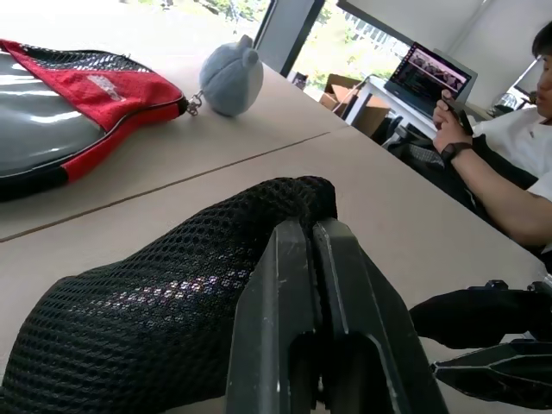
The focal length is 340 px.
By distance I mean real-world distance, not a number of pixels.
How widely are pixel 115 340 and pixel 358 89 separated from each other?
4.098 ft

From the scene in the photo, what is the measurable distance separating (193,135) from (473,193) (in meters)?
0.686

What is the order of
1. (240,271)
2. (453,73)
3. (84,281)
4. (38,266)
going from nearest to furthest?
(240,271), (84,281), (38,266), (453,73)

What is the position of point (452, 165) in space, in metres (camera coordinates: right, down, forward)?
(0.419, -0.103, 0.801)

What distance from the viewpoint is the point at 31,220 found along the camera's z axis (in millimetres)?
185

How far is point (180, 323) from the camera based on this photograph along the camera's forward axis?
108 millimetres

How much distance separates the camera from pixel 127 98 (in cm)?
28.3

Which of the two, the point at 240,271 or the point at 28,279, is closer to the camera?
the point at 240,271

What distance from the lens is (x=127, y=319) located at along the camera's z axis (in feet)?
0.376

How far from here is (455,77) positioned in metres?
1.160

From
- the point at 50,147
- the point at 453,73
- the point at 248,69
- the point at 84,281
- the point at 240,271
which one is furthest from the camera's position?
the point at 453,73

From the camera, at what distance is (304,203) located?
0.102 meters

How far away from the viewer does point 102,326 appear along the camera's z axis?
11.7 cm

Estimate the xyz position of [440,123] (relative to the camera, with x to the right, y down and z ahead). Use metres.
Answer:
(0.428, -0.220, 0.878)

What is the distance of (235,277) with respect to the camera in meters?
0.106

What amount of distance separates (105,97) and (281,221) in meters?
0.236

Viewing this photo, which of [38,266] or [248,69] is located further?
[248,69]

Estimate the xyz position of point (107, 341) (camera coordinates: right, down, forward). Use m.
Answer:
(-0.056, 0.045, 0.113)

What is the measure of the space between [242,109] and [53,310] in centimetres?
30.4

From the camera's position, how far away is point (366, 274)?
0.068 meters

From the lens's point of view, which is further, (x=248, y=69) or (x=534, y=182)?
(x=534, y=182)

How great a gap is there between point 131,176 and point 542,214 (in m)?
0.786

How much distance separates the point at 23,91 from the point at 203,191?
14.2 centimetres
